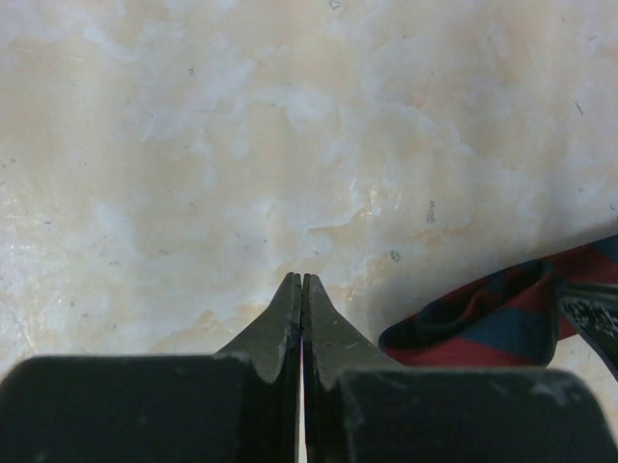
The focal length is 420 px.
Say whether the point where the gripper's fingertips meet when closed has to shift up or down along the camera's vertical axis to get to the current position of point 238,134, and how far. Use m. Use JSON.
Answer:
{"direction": "up", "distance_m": 0.058}

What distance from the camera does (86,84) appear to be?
15.1 centimetres

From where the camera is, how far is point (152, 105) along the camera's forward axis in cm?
15.8

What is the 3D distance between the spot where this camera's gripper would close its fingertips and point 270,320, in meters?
0.050

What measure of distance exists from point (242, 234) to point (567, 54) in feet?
0.567

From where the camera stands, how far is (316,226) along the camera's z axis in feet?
0.590

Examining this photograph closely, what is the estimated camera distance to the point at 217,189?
0.551 feet

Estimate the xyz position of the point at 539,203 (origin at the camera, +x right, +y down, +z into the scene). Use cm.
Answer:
(11.2, -1.4, 20.4)

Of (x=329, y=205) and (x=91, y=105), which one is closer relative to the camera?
(x=91, y=105)

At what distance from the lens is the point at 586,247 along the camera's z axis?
211 mm

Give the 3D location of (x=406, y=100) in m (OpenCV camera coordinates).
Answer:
(0.042, -0.057, 0.181)

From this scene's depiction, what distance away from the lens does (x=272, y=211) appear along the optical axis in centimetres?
17.4

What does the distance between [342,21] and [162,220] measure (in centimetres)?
10.9

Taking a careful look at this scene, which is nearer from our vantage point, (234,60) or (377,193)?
(234,60)

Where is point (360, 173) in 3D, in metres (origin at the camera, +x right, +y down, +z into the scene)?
(0.022, -0.025, 0.181)

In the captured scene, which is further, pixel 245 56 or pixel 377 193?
pixel 377 193

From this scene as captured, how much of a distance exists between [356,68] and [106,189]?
112mm

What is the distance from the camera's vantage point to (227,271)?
0.570 feet

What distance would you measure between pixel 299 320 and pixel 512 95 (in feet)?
0.515

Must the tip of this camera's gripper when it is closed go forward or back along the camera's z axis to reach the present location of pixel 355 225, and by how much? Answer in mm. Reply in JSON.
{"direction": "forward", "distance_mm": 35}

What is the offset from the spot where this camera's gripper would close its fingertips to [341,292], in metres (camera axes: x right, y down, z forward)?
(0.017, 0.008, 0.038)

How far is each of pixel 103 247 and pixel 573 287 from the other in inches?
7.97

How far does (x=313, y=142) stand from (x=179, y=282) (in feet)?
0.262

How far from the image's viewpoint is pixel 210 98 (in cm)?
16.2

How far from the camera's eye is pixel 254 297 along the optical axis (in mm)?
178
